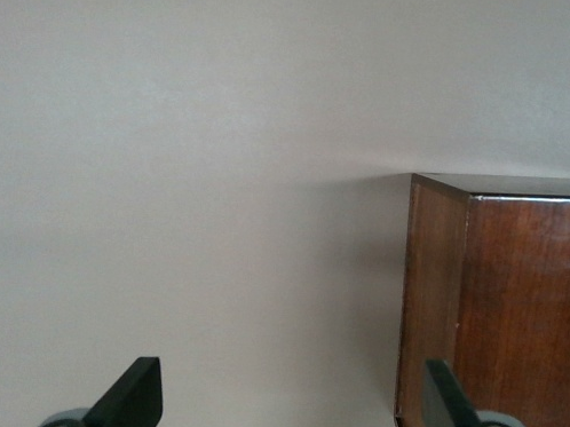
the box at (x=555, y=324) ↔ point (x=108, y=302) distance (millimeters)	532
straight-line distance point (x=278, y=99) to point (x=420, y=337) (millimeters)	331
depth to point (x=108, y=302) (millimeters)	613
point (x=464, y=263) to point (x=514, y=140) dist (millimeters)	270
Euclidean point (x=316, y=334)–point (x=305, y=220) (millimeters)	159
